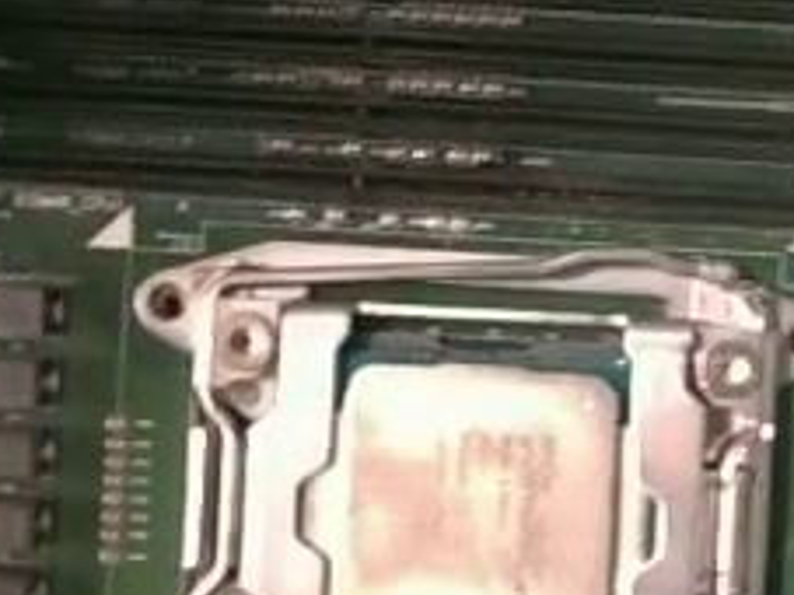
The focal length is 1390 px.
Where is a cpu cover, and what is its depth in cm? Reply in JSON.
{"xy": [253, 526], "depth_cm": 19.9}
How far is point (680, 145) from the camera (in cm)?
20.3
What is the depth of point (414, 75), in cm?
20.5
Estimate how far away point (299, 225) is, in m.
0.206
